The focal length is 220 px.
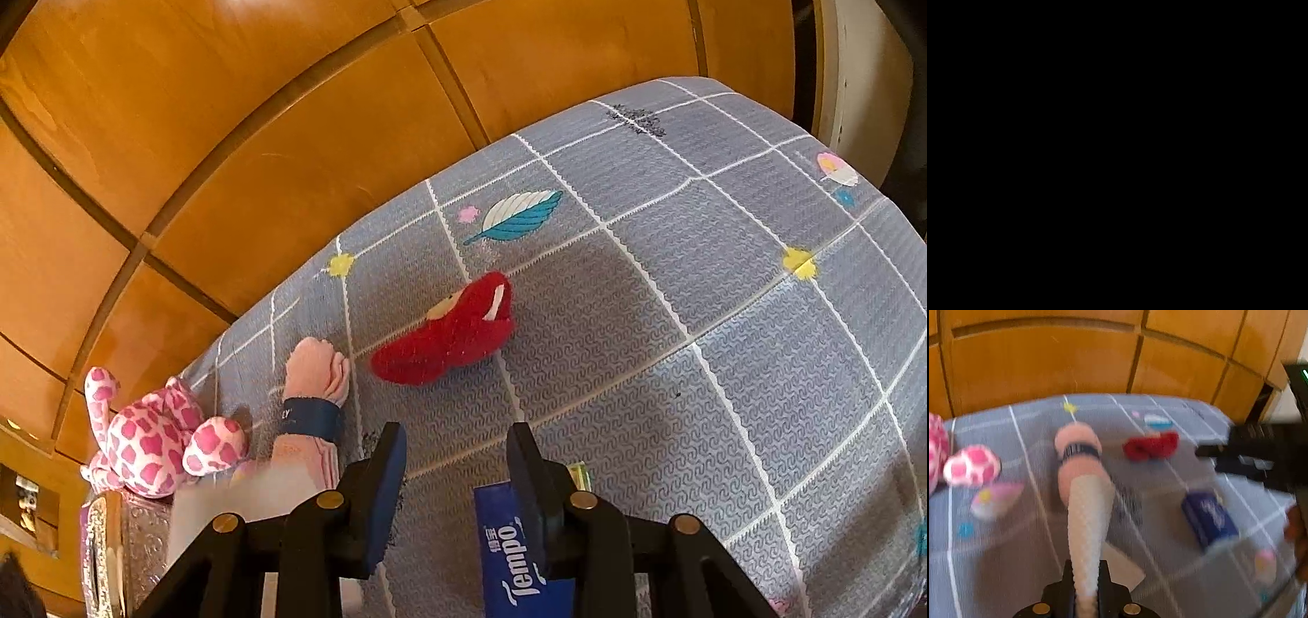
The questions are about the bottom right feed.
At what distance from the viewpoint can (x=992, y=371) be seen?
32.4 centimetres

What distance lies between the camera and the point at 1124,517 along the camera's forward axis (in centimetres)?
22.7

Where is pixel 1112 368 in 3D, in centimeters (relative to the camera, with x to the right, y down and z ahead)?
(-0.5, -21.7, 46.1)

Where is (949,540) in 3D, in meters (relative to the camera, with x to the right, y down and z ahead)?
(-0.159, 0.066, 0.150)

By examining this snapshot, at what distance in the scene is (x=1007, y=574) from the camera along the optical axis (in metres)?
0.14

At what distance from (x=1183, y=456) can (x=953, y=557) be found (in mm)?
349

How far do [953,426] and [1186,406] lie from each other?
516 mm

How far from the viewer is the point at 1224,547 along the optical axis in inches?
9.00

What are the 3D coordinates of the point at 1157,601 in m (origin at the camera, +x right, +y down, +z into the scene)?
(0.039, 0.118, 0.162)

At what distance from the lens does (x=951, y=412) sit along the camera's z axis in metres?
0.32

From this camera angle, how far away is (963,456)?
186mm

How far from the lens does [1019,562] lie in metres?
0.16

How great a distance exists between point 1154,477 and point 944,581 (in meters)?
0.27

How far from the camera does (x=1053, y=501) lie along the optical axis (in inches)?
8.54

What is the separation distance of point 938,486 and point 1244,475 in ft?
1.16

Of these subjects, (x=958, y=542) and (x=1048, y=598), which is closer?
(x=1048, y=598)

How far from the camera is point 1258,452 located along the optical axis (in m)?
0.15

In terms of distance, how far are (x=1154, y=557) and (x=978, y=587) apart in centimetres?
16.7

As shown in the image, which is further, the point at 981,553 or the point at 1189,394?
the point at 1189,394

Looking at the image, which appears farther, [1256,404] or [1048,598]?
[1256,404]

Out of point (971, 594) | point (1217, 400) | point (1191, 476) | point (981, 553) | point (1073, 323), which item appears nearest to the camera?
point (971, 594)

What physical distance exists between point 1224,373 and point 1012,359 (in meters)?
0.66

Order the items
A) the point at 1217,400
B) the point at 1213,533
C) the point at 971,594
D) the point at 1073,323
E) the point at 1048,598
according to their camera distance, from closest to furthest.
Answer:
the point at 1048,598, the point at 971,594, the point at 1213,533, the point at 1073,323, the point at 1217,400
